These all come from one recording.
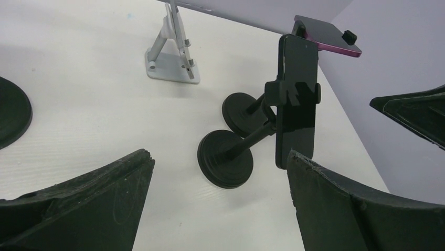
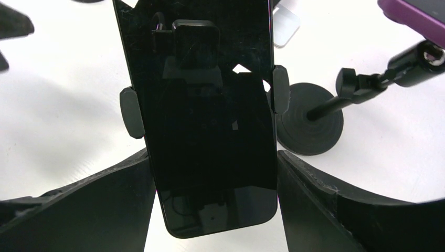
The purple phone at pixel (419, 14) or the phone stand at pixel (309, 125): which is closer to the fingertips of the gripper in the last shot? The purple phone.
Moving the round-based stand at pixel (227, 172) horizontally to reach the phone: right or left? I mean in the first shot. Right.
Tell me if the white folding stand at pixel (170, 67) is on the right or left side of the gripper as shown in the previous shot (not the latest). Left.
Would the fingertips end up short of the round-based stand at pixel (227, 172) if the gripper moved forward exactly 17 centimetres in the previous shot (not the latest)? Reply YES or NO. NO.
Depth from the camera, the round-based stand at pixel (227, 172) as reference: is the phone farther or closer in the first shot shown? Closer.
